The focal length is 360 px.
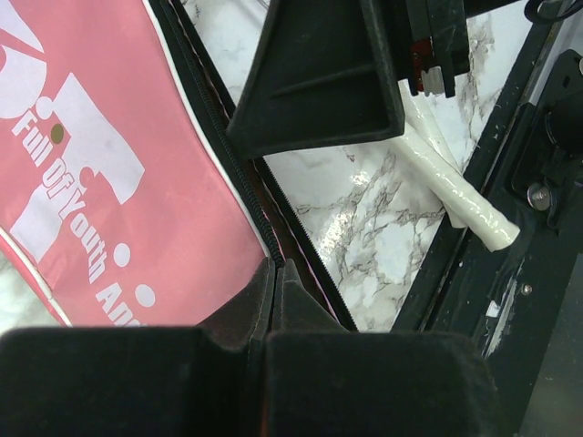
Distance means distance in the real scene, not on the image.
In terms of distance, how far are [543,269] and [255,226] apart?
0.349 meters

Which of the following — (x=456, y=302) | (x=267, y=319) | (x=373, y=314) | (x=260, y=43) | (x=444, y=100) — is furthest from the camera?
(x=444, y=100)

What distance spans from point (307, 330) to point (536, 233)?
38.1 centimetres

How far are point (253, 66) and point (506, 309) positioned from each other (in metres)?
0.340

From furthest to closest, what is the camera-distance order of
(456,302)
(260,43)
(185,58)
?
(456,302) → (185,58) → (260,43)

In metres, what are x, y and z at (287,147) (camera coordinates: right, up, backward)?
(-0.003, 0.032, -0.149)

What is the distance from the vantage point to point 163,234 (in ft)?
0.568

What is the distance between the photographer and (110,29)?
0.183m

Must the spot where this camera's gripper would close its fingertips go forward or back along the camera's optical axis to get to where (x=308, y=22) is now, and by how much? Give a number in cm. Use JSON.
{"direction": "back", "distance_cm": 2.8}

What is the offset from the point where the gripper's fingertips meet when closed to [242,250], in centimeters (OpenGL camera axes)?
(-1.6, 0.7, -0.6)

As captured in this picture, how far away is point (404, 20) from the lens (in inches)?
4.93

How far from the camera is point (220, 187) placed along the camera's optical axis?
6.25 inches

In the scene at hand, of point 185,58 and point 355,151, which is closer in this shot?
point 185,58

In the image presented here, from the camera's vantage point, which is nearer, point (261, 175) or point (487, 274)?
point (261, 175)

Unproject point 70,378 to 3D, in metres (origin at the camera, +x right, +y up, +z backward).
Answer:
(-0.020, -0.014, -0.031)

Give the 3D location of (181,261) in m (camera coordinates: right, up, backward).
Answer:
(-0.053, -0.018, -0.168)

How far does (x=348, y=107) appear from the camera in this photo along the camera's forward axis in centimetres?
12.8

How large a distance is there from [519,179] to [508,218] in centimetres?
4.3

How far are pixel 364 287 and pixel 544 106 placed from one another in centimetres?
29.4

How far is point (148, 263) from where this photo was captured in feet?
0.577

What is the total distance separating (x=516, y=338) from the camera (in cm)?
34.4

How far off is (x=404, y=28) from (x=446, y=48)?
0.023 m

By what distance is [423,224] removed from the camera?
34.0cm

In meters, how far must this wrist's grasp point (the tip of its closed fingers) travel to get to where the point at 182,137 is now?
0.078

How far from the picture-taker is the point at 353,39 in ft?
0.383

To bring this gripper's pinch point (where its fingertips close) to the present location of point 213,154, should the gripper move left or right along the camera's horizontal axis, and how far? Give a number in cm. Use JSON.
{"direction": "left", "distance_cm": 2.9}

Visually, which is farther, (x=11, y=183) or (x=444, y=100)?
(x=444, y=100)
